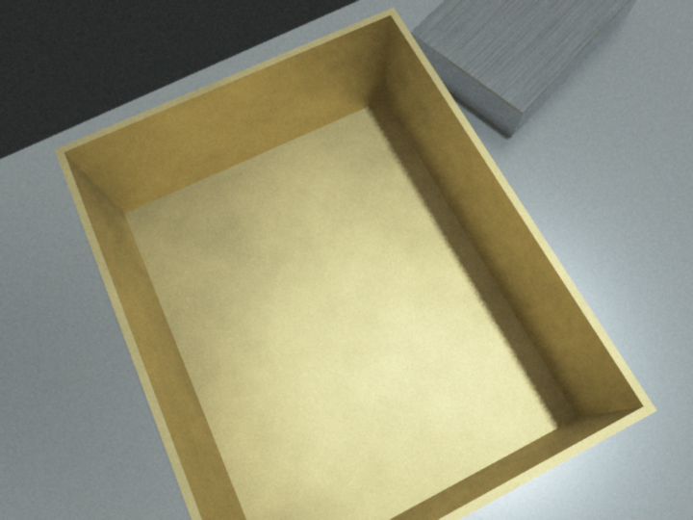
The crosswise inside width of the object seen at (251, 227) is 7.1 inches.
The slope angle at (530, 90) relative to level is 0°.
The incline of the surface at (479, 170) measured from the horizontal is 90°.
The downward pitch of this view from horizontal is 71°.
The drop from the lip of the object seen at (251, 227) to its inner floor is 3.0 inches.
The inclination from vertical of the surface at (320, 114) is 0°.
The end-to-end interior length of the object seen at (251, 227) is 8.8 inches.
